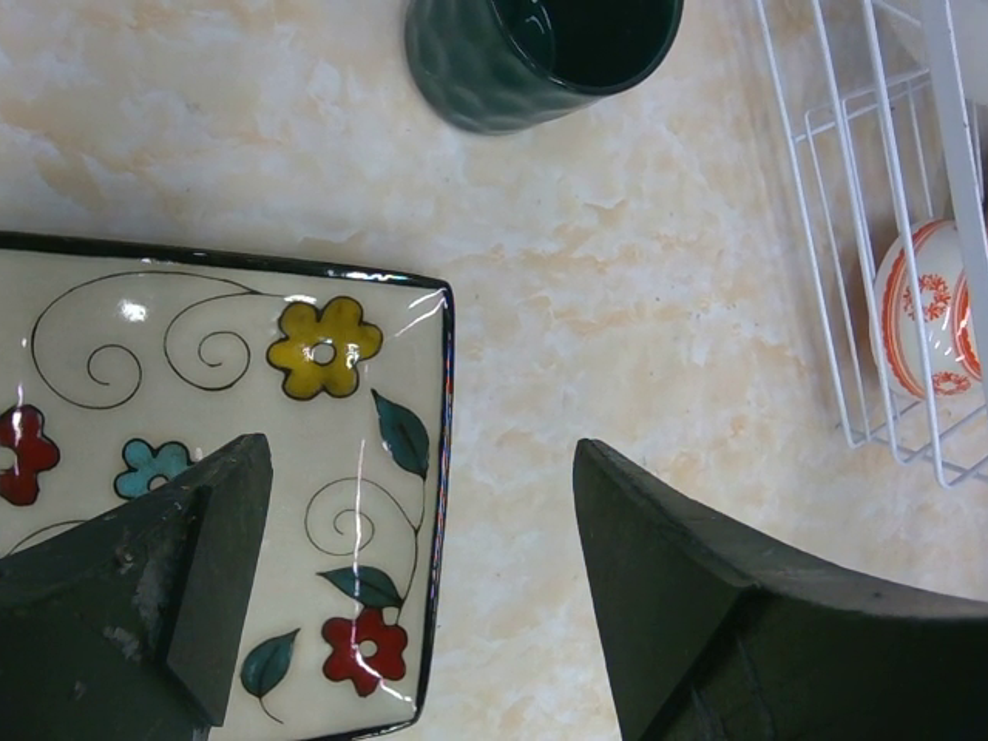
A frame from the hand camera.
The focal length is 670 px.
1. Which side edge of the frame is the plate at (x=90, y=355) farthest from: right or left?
Right.
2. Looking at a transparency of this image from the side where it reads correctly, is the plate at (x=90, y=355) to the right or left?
Left.
